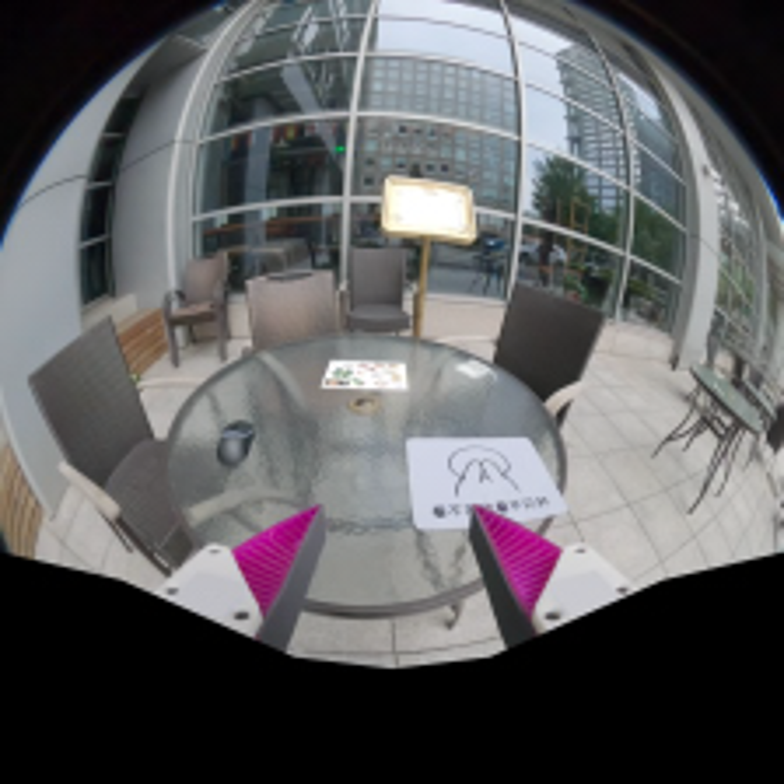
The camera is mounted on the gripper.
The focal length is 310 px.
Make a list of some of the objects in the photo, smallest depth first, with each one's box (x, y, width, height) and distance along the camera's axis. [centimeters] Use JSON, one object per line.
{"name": "white printed card", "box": [406, 438, 161, 90], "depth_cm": 50.8}
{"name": "black computer mouse", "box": [217, 420, 39, 46], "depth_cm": 50.9}
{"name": "metal bistro table", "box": [168, 336, 399, 284], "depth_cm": 54.9}
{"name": "white printed card", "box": [322, 360, 88, 32], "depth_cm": 81.5}
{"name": "sign stand", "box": [382, 175, 94, 165], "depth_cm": 121.3}
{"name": "brown wicker chair", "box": [438, 284, 168, 140], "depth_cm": 130.0}
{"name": "brown wicker chair", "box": [245, 270, 95, 80], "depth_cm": 151.1}
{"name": "wooden bench", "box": [116, 308, 52, 66], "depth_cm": 222.2}
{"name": "brown wicker chair", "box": [161, 252, 67, 116], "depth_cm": 256.9}
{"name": "brown wicker chair", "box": [346, 248, 67, 84], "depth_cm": 267.9}

